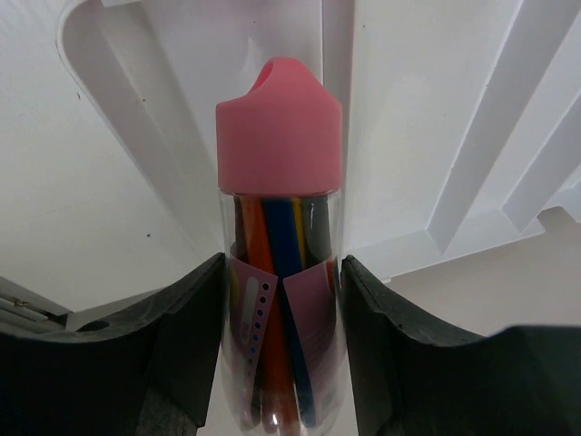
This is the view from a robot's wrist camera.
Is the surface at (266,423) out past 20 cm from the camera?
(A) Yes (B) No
(B) No
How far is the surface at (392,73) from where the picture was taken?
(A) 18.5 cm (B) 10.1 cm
(A) 18.5 cm
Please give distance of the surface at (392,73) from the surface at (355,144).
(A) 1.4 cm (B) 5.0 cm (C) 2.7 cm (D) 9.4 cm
(B) 5.0 cm
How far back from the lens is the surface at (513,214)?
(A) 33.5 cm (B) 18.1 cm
(A) 33.5 cm
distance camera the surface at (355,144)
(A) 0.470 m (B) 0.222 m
(B) 0.222 m
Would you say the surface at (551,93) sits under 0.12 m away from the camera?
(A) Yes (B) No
(B) No
